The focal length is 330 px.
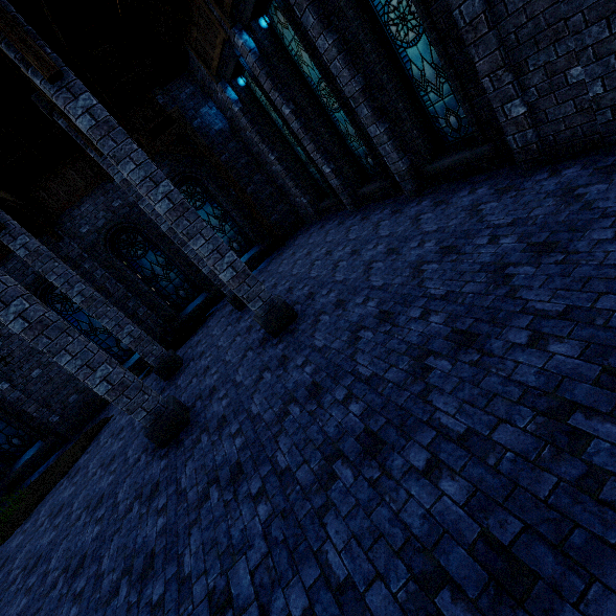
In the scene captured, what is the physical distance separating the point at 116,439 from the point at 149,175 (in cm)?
706

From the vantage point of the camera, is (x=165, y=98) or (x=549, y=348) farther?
(x=165, y=98)

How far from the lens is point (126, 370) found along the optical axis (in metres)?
6.49

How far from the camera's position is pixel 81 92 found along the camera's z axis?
5.45 metres

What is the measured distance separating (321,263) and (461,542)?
7.42 meters

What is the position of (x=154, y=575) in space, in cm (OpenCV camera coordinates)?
(-183, 320, 399)

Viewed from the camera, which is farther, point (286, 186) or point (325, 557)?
point (286, 186)

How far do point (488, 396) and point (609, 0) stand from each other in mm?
4477

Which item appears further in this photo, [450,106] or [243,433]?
[450,106]

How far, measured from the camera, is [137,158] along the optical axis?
5.84m

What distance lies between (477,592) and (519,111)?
5960mm

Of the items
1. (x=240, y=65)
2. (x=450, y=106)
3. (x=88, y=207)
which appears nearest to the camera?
(x=450, y=106)

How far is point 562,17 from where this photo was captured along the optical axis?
396 centimetres

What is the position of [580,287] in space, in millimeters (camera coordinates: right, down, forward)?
(2591, -194, 3108)

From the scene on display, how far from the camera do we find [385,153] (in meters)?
7.84

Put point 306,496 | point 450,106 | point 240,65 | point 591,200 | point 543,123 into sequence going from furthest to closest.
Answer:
point 240,65
point 450,106
point 543,123
point 591,200
point 306,496

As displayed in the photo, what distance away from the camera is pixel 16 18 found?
507 cm

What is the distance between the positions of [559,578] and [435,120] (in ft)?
24.3

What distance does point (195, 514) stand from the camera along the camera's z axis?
4.37 metres

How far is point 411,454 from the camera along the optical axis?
296cm

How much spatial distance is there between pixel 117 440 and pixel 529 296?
989cm

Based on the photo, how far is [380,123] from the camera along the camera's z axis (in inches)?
291

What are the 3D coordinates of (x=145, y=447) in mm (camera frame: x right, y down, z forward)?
(-3505, 3024, 7294)
